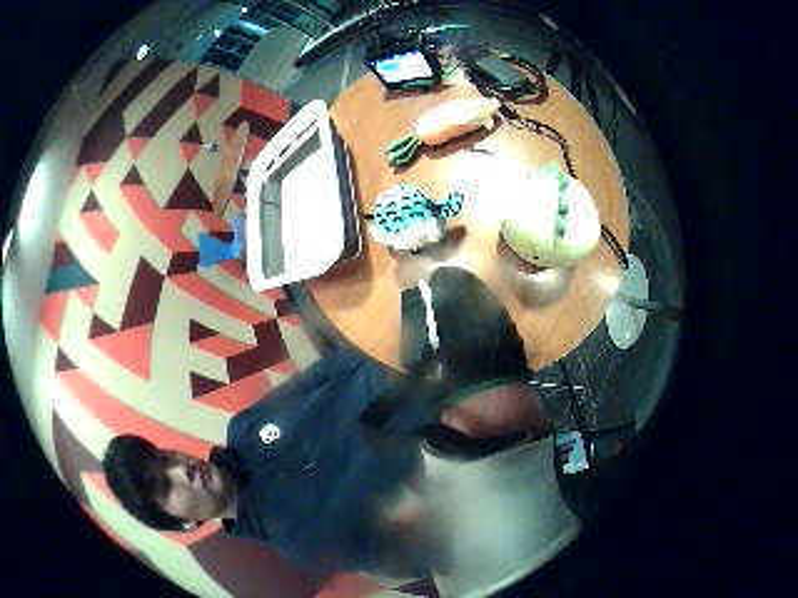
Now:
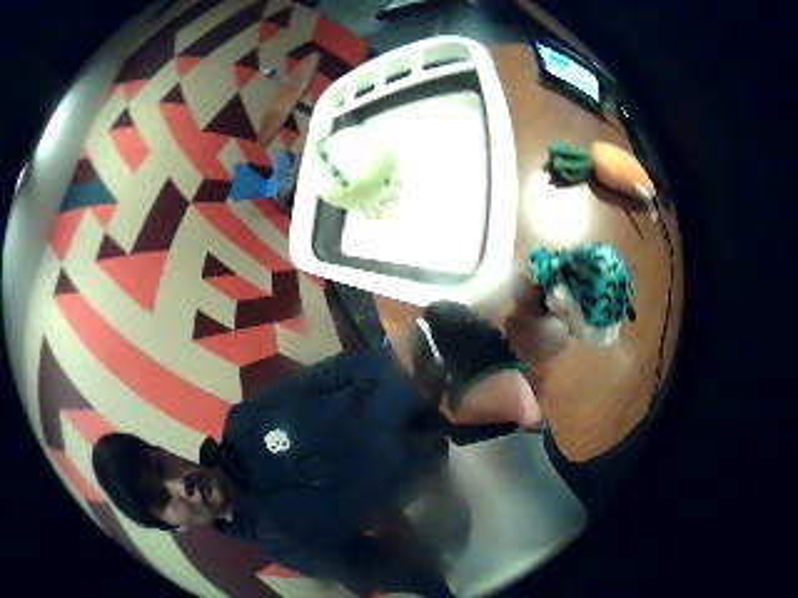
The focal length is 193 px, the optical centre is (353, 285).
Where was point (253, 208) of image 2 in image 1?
[222, 271]
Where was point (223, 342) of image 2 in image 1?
[221, 396]
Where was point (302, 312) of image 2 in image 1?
[289, 355]
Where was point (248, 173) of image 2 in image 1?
[211, 240]
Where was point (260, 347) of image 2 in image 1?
[257, 393]
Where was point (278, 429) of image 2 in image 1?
[269, 423]
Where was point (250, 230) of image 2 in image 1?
[224, 292]
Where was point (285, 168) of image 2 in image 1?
[243, 228]
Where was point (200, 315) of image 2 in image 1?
[195, 375]
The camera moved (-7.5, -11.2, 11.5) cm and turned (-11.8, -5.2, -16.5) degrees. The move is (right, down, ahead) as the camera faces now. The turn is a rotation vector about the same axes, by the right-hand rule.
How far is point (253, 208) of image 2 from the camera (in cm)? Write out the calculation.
In image 1: (222, 271)
Lens distortion: too large to triangulate
Depth ≈ 186.5 cm
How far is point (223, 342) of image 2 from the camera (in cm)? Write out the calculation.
In image 1: (221, 396)
Lens distortion: too large to triangulate
Depth ≈ 99.4 cm
